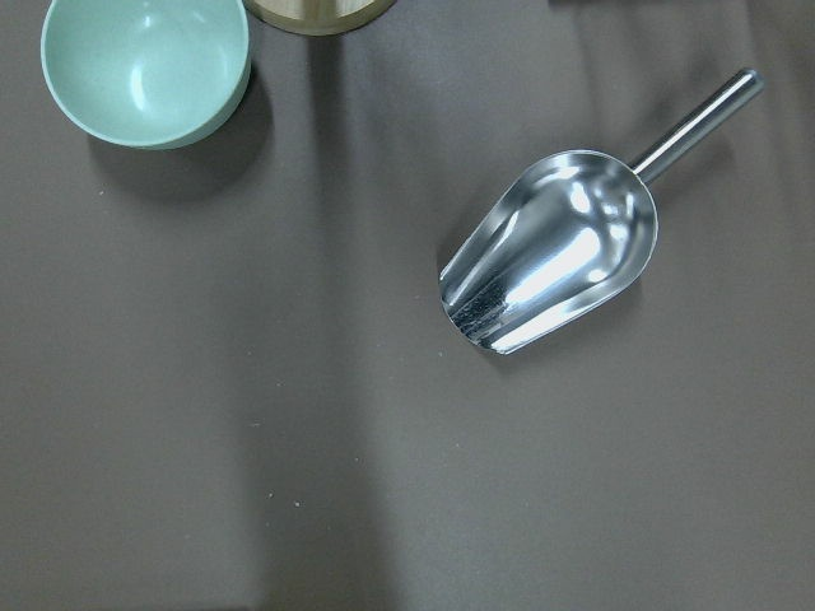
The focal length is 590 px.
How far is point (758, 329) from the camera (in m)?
0.400
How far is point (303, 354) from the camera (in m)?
0.412
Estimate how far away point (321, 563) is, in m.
0.403
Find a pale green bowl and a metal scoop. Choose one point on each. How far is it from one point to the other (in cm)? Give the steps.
Pale green bowl: at (145, 73), depth ≈ 42.0 cm
Metal scoop: at (567, 238), depth ≈ 38.9 cm
Offset across the image ≈ 31.7 cm
Depth offset = 42.0 − 38.9 = 3.1 cm
Distance = √(offset across the image² + depth offset²) = √(31.7² + 3.1²) = 31.9 cm
